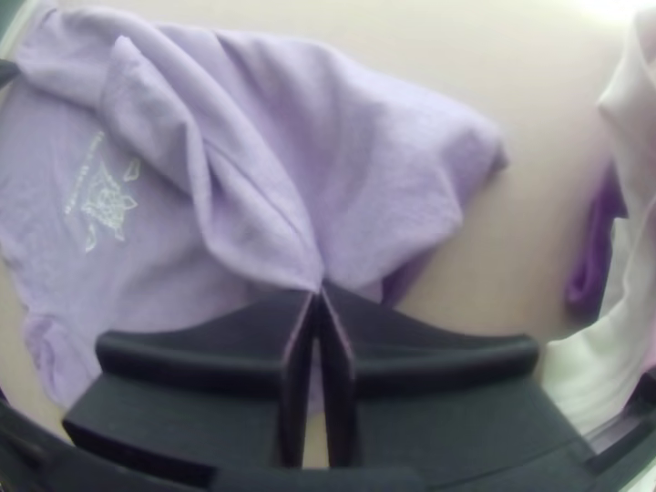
Give me the direct distance from the surface at [75, 330] to the surface at [78, 269]. [inches] Just the number.
2
I want to know how far the surface at [500, 268] is from the camera. [inches] Just the number.
5
What is the depth value of the surface at [75, 330]? [inches] Just the number.
7
